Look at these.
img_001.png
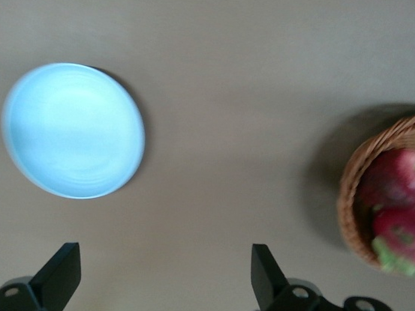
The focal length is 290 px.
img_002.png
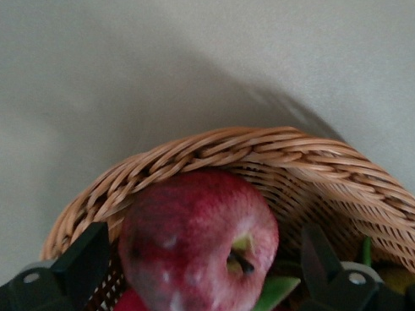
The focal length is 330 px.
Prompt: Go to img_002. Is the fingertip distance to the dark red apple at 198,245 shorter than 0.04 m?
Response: Yep

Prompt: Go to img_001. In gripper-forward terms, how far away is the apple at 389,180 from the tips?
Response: Approx. 0.185 m

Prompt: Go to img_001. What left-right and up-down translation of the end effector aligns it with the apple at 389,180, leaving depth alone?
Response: Right 0.258 m and up 0.011 m

